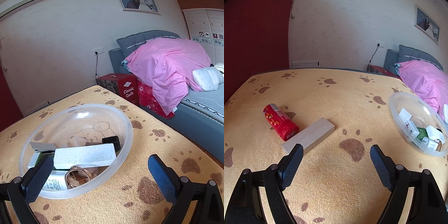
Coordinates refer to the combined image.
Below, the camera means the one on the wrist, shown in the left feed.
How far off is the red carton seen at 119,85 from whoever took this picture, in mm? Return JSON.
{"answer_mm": 1276}
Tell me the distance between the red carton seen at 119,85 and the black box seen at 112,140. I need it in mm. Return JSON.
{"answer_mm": 1155}
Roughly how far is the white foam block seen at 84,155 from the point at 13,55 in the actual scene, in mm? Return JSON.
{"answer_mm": 1767}
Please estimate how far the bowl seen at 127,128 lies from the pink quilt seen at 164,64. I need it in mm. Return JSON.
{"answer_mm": 1004}
